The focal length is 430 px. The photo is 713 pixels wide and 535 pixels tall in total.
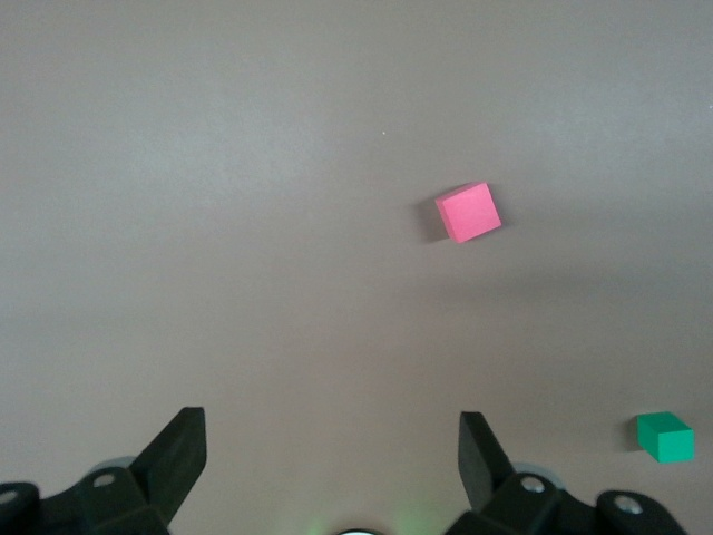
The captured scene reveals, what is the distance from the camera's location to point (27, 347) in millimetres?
660

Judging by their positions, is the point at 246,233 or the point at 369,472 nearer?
the point at 246,233

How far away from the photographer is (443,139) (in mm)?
584

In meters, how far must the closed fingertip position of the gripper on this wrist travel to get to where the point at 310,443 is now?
0.564

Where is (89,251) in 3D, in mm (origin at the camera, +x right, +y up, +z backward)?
(-396, 31, -627)

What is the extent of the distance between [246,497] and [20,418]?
0.383 m

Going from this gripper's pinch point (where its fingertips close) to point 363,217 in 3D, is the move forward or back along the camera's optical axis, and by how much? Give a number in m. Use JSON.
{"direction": "forward", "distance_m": 0.444}

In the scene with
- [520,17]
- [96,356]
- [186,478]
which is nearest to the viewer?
[186,478]

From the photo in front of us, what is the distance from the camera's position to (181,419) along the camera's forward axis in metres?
0.141

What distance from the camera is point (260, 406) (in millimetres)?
672

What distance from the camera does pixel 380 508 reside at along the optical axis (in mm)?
706

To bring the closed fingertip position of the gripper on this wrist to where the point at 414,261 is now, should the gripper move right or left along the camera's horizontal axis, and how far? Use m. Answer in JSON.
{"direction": "right", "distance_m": 0.089}

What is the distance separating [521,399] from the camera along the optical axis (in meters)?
0.660

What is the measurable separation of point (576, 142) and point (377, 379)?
0.439 meters

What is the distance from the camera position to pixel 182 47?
56.7 cm

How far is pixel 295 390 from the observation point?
0.665 m

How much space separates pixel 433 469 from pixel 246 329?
37.1cm

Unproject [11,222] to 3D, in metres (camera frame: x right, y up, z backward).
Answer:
(-0.505, 0.072, -0.620)

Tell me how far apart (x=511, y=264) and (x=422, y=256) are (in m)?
0.128

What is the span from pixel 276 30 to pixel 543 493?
60.8cm

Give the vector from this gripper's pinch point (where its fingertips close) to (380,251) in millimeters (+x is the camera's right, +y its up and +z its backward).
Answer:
(39, 92, -453)

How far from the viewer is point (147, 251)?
0.625 meters

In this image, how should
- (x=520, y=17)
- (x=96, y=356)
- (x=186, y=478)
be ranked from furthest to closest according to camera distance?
(x=96, y=356) > (x=520, y=17) > (x=186, y=478)

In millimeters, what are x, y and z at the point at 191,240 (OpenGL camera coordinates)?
(-243, 46, -620)

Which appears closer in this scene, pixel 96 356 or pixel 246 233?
pixel 246 233

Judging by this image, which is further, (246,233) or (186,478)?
(246,233)

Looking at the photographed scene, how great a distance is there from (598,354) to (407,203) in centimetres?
36.8
